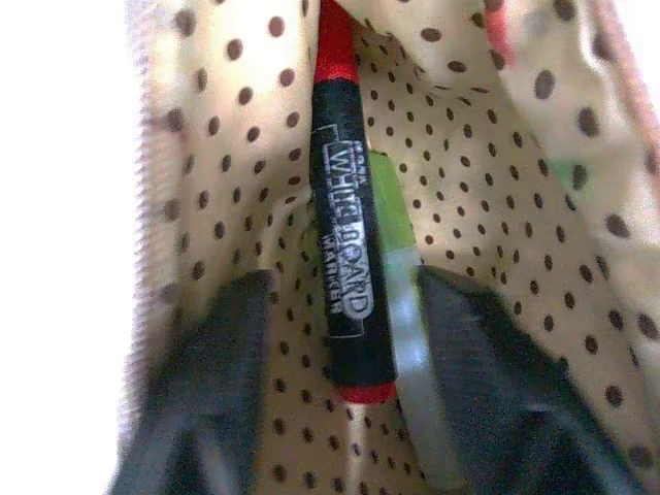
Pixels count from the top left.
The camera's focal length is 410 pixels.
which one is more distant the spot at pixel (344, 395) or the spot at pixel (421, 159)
the spot at pixel (421, 159)

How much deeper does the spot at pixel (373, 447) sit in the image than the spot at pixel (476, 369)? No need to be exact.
0.06 m

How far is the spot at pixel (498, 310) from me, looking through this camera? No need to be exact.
0.07 m

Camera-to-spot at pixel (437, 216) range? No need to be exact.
0.14 m

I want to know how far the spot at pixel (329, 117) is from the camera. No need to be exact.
0.12 m

